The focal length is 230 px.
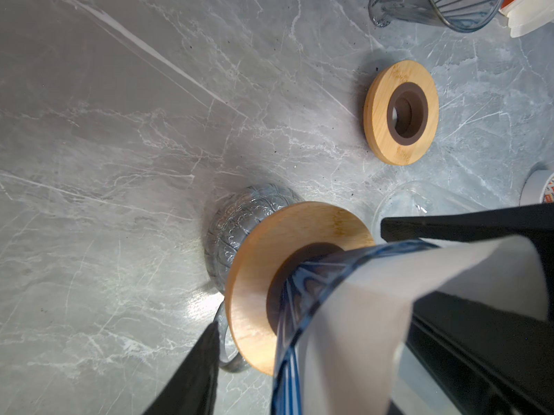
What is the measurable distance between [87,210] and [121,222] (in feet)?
0.08

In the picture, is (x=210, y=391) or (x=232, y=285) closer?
(x=210, y=391)

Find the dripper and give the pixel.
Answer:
(311, 273)

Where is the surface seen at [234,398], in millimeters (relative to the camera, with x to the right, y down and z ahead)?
(-47, 195, 258)

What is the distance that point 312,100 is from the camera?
0.766ft

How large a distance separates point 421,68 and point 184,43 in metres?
0.24

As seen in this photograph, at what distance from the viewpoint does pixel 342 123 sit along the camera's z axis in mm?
252

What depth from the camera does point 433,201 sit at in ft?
1.08

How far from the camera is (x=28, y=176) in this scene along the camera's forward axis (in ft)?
0.53

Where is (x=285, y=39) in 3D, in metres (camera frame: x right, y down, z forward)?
(0.008, -0.145, 0.212)

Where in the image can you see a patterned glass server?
(236, 222)

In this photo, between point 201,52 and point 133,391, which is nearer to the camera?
point 201,52

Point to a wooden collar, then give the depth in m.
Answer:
(265,251), 0.120 m

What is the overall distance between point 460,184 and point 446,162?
0.05 metres

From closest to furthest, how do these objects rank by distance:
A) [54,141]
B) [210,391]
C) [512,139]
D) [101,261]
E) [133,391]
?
[210,391]
[54,141]
[101,261]
[133,391]
[512,139]

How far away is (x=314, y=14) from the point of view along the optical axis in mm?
219

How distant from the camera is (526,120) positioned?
0.38 meters

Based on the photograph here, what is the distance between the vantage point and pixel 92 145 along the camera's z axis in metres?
0.17

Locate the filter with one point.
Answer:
(416,287)

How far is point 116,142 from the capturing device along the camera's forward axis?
0.18m

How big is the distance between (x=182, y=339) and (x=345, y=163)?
0.24 m
